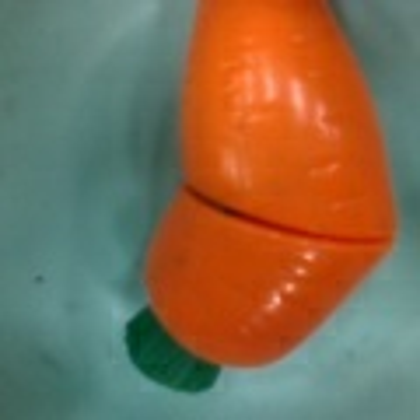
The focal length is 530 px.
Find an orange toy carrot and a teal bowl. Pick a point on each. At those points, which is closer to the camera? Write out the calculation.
Orange toy carrot: pixel (285, 204), depth ≈ 7.6 cm
Teal bowl: pixel (89, 89), depth ≈ 9.9 cm
Comparison: 7.6 < 9.9
Closer: orange toy carrot
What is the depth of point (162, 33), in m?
0.095
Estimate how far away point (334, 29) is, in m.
0.080
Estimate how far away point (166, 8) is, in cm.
9.3
